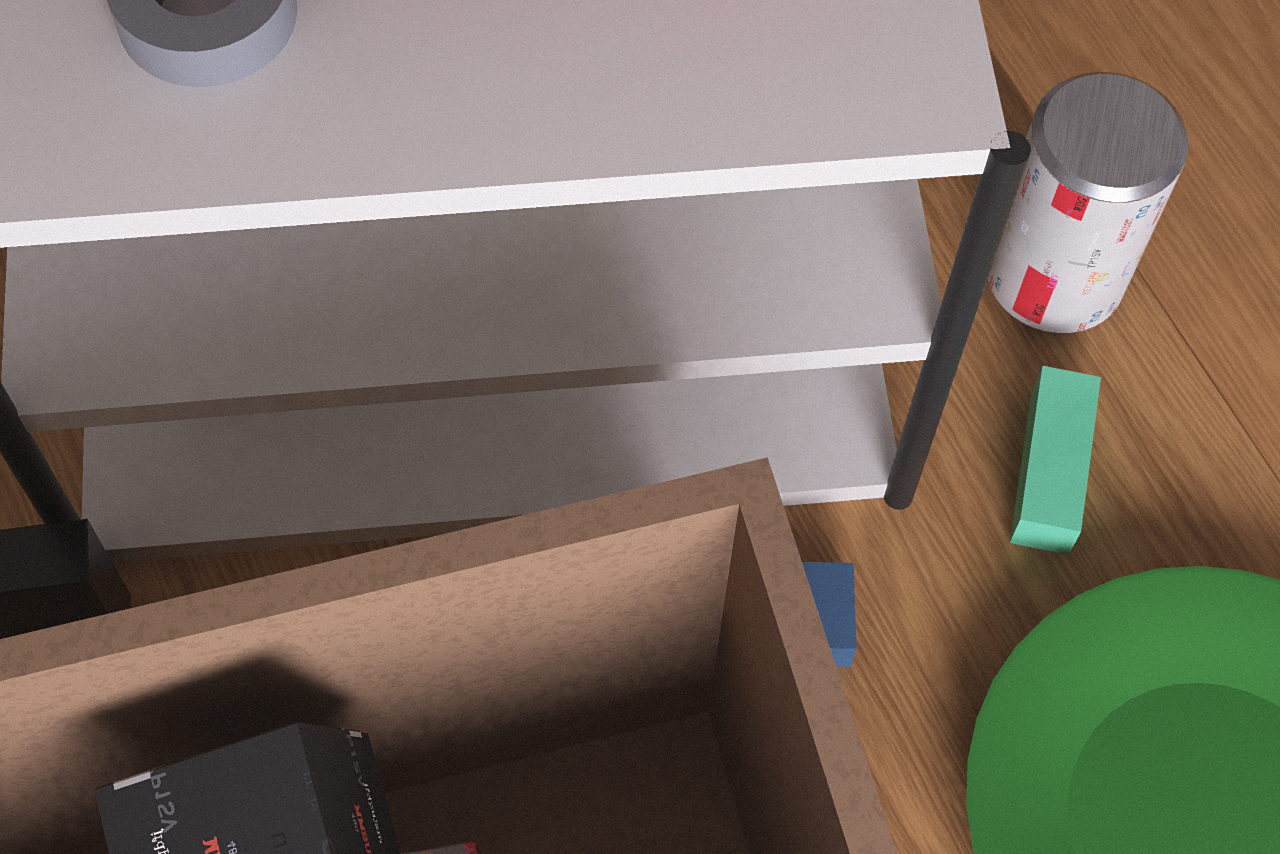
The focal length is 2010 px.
Is it the spot at pixel column 1082, row 757 or the spot at pixel column 59, row 224 that's closer to the camera? spot at pixel column 59, row 224
Could you estimate how far the can at column 1087, row 200 is from the camera? (in cm) 84.1
Need to know the nearer one: the spot at pixel column 67, row 410 or the block at column 1055, row 460. spot at pixel column 67, row 410
What's the camera's distance to the spot at pixel column 1185, row 208? (in cm) 171.4
